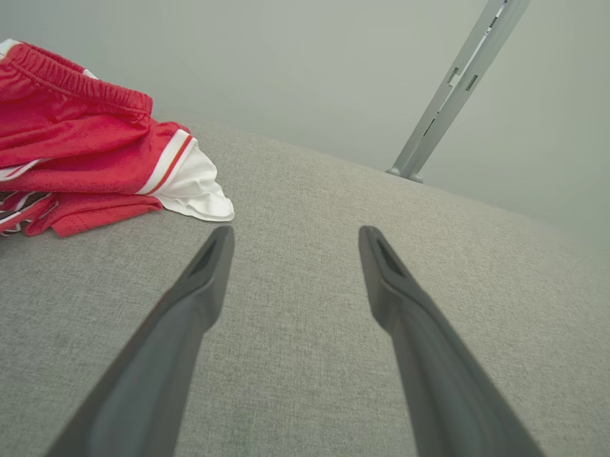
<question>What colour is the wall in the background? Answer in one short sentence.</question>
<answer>The wall is a pale greenish grey.</answer>
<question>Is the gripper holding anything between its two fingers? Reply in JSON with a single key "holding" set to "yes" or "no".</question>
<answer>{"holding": "no"}</answer>
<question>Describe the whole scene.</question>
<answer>Two grey gripper fingers reach in over a flat surface covered in grey woven-looking material. Red and white clothing lies crumpled at the left edge, partly out of view. Behind it is a plain pale wall, with a slotted metal post standing at a slant towards the upper right.</answer>
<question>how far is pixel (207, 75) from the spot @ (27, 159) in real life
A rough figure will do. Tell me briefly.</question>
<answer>Somewhere around 0.55 m.</answer>
